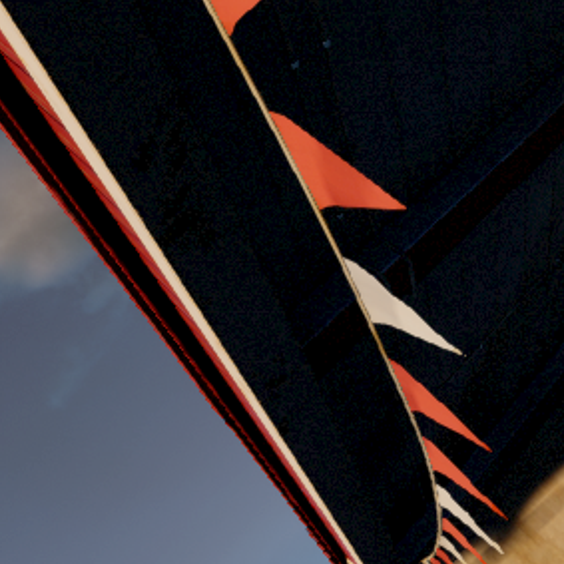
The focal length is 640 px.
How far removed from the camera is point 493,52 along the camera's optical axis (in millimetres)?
2868

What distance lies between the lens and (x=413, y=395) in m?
2.09

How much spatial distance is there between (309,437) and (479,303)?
189cm

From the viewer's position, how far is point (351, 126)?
252 centimetres

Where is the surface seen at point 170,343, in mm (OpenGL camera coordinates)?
(-474, -252, -3107)

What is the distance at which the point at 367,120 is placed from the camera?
256cm

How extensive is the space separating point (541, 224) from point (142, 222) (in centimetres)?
344

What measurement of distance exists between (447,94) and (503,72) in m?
0.45

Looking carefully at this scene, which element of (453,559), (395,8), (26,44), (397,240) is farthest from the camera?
(453,559)

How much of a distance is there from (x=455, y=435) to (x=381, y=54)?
3.87 metres

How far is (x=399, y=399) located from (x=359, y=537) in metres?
0.83

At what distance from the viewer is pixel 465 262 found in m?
3.86

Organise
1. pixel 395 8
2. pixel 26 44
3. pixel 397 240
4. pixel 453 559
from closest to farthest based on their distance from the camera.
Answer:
pixel 26 44 < pixel 395 8 < pixel 397 240 < pixel 453 559

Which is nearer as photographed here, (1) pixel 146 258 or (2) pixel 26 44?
(2) pixel 26 44

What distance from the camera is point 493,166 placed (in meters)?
3.07

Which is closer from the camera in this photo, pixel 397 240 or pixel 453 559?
pixel 397 240

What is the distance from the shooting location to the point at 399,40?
242 cm

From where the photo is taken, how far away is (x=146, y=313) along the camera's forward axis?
291 centimetres

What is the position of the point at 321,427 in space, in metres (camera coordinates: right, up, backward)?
(0.21, -0.64, -3.05)

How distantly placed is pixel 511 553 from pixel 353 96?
15.6 ft

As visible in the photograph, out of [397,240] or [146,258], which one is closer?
[146,258]

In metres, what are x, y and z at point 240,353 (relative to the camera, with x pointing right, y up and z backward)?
(-0.12, -0.23, -2.35)

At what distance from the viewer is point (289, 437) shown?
9.53 feet
